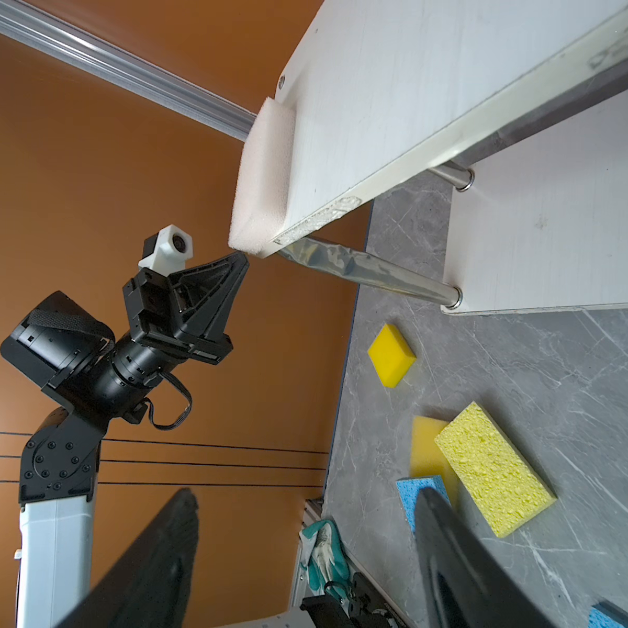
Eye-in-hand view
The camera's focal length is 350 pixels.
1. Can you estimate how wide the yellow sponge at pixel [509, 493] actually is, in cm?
The yellow sponge at pixel [509, 493]: about 7.4 cm.
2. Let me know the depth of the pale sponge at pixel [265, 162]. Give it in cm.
That's 28.8 cm.
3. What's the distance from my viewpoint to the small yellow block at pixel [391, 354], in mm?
621 mm.
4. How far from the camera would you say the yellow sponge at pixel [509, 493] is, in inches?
Roughly 15.6 in from the viewpoint.
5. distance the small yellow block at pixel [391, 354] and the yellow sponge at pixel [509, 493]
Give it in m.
Straight line: 0.265 m.
